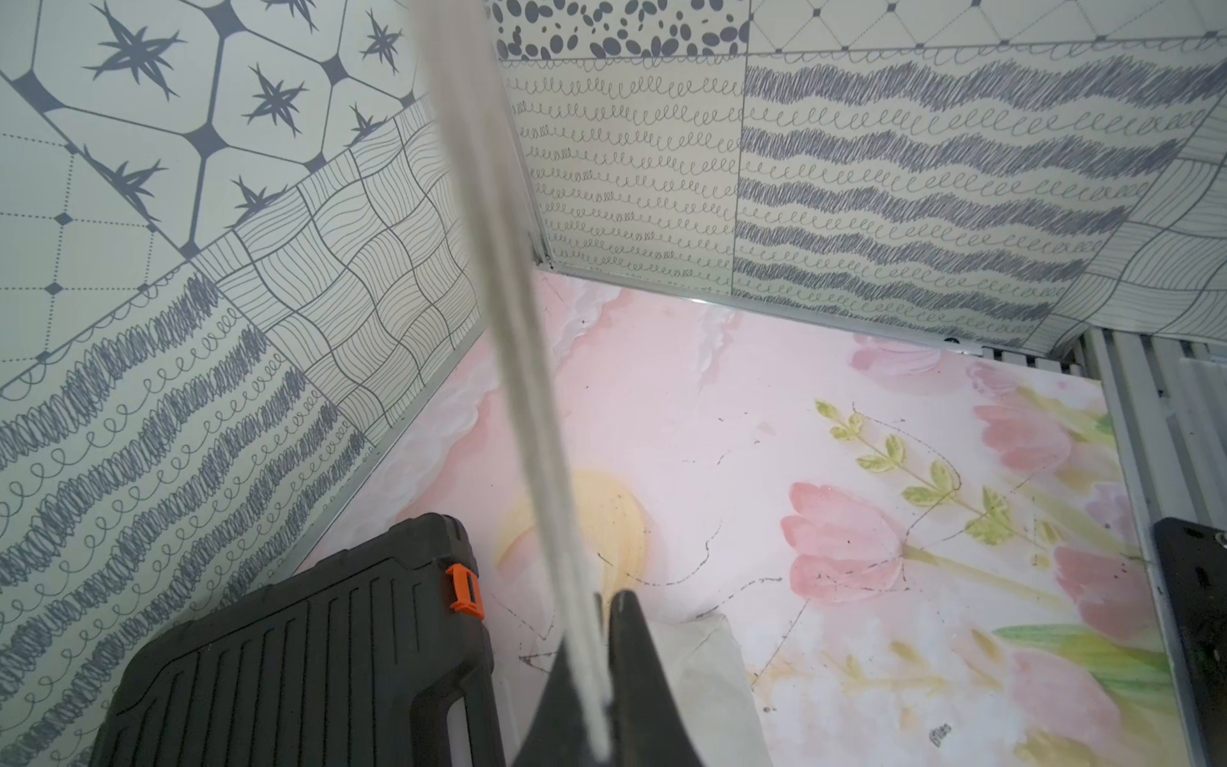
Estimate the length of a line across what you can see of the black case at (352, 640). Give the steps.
Real size ≈ 27.8 cm
Edges: (153, 640), (489, 640)
Size in the image = 489 - 153 = 336 px
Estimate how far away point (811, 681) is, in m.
0.331
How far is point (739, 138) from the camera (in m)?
0.496
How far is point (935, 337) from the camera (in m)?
0.564
